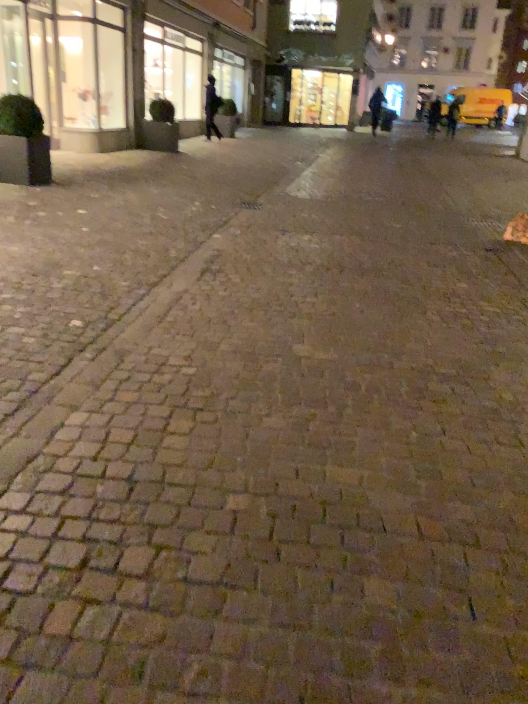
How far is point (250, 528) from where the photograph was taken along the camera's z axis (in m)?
1.87

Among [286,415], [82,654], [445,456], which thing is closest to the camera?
[82,654]

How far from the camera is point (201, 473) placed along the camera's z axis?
7.01ft

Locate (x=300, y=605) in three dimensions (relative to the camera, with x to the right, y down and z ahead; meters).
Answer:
(0.10, 0.71, 1.59)

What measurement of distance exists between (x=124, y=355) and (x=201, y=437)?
3.06 ft

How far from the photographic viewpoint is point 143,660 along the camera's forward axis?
1410mm

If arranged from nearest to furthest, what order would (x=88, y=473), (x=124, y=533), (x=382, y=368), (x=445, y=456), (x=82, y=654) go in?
(x=82, y=654)
(x=124, y=533)
(x=88, y=473)
(x=445, y=456)
(x=382, y=368)

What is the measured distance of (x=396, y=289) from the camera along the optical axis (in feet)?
14.7

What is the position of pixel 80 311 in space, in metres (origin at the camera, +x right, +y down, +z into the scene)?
(-1.16, -0.21, 3.67)

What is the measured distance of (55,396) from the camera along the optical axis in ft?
8.66

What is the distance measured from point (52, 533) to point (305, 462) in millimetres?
930

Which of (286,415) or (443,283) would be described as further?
(443,283)

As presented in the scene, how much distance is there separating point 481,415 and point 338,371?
0.73 metres

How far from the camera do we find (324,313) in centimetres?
383

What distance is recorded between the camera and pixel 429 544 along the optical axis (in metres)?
1.85

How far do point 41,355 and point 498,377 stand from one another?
2.42 m

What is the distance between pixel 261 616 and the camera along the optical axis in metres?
1.55

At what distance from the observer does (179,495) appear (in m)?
2.01

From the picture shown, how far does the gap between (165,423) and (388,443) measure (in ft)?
3.06

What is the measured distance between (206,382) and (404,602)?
1485 mm

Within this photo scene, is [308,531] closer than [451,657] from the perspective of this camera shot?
No

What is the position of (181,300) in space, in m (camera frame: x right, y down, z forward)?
(-0.55, -0.30, 3.97)

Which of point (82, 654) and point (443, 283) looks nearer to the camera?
point (82, 654)
